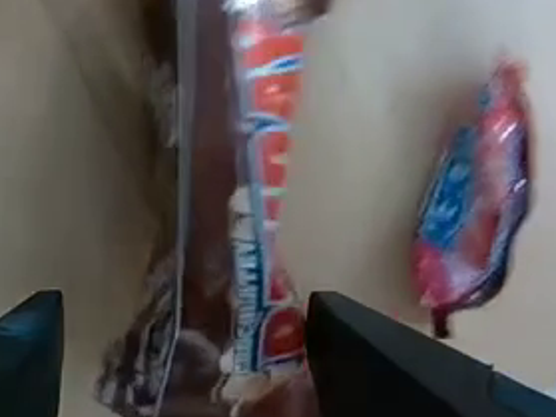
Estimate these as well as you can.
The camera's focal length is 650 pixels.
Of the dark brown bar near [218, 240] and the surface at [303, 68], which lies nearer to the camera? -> the dark brown bar near [218, 240]
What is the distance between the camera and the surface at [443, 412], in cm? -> approx. 7 cm
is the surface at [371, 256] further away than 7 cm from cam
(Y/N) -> Y
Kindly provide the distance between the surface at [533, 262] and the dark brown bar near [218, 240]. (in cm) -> approx. 9 cm
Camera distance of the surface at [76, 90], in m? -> approx. 0.12 m
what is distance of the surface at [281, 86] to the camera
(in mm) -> approx. 104 mm
